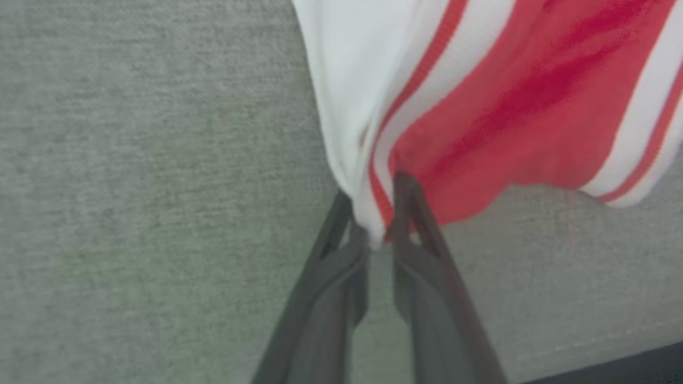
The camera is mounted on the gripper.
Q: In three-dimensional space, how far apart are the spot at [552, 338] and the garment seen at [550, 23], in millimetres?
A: 92 millimetres
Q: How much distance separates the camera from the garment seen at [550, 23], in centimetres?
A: 10.2 centimetres
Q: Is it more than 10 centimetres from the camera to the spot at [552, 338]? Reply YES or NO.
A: YES
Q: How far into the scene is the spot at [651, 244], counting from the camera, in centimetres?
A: 12.6 centimetres
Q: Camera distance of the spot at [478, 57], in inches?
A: 3.8 inches
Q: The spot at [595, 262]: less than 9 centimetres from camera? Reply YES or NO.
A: NO
